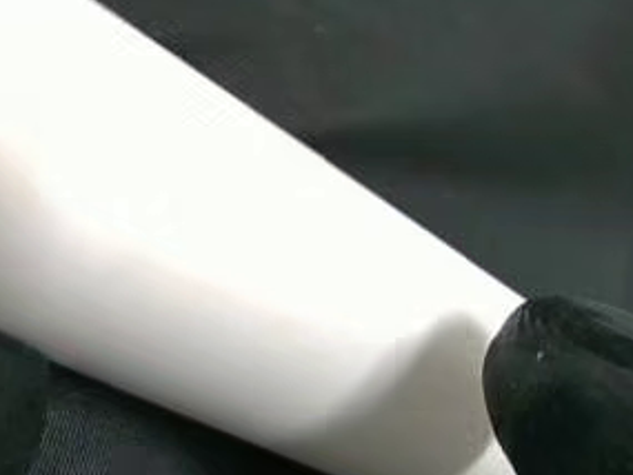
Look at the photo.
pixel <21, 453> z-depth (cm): 8.3
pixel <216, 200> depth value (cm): 9.4
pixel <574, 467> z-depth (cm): 8.2
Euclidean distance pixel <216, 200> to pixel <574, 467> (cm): 4.2
